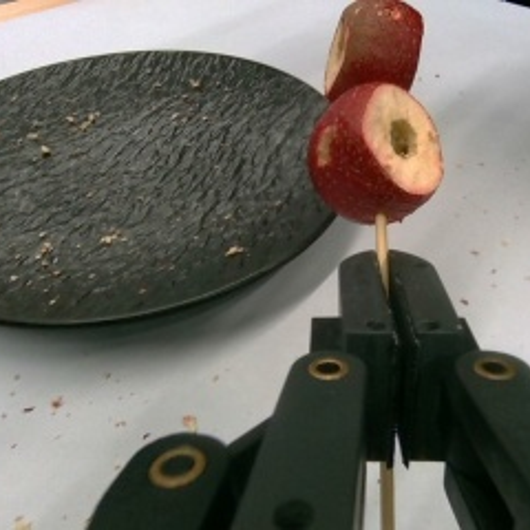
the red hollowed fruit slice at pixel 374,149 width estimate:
2.5cm.
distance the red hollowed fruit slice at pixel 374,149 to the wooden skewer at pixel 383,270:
2.7cm.
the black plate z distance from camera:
21.7cm.
